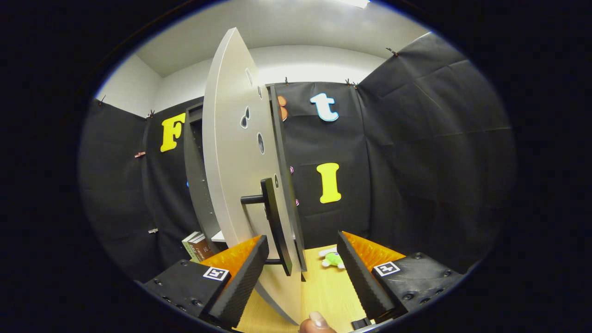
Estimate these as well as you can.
Between the toy at (x=333, y=259) and the spot at pixel (x=377, y=189), how far is it, in mm?
Answer: 695 mm
distance camera the toy at (x=333, y=259)
(in mm)
Answer: 631 mm
At what distance from the camera does the spot at pixel (x=334, y=121) appear, in mm?
Answer: 1092 mm
Who's closer to the camera, the spot at pixel (x=175, y=158) or the spot at pixel (x=352, y=116)?
Answer: the spot at pixel (x=175, y=158)
I'd like the distance from the camera to the spot at pixel (x=337, y=195). (in mm)
Answer: 1103 mm
What's the camera depth reading for the spot at pixel (x=319, y=219), in mm?
Answer: 1090 mm
